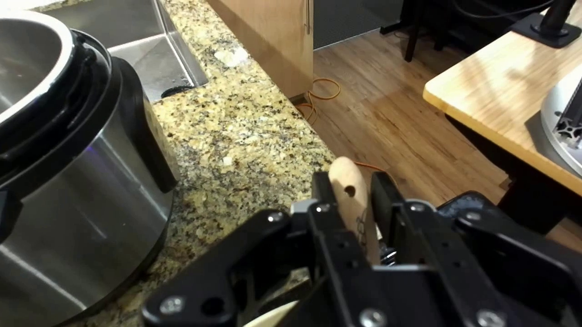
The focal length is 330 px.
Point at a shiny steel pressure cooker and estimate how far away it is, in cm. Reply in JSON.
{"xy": [89, 167], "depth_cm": 23.3}
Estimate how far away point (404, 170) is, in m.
1.521
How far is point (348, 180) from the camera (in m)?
0.167
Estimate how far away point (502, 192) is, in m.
1.426
